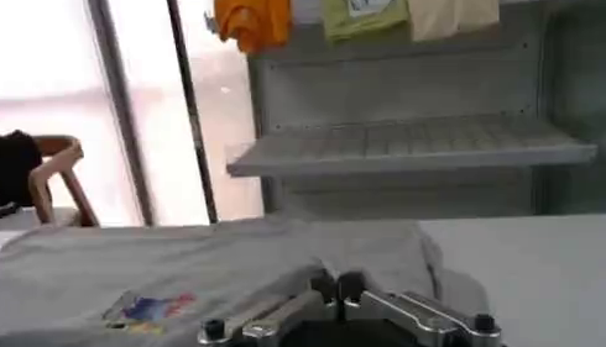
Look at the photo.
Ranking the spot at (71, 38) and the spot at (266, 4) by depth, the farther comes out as the spot at (71, 38).
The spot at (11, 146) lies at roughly 1.69m from the camera.
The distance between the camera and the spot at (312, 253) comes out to 0.44m.
